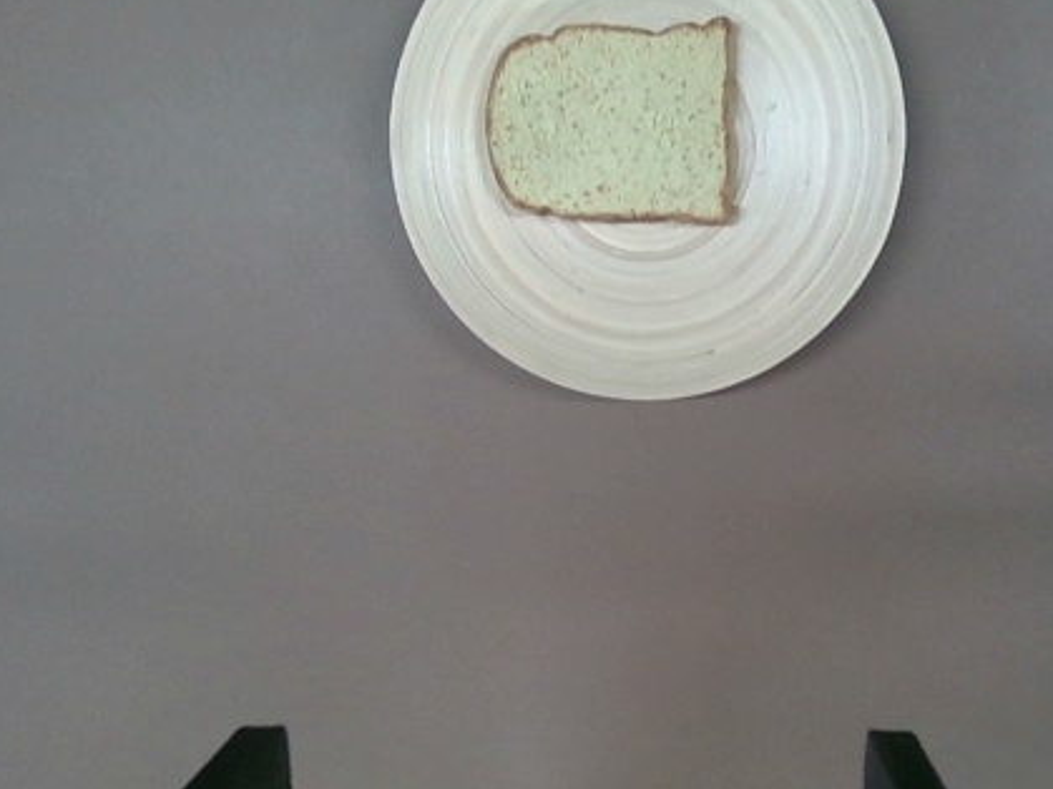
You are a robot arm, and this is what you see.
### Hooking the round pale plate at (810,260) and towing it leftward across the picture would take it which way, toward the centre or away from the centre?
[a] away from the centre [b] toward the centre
b

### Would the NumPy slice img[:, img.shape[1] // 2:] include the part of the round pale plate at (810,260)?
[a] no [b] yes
b

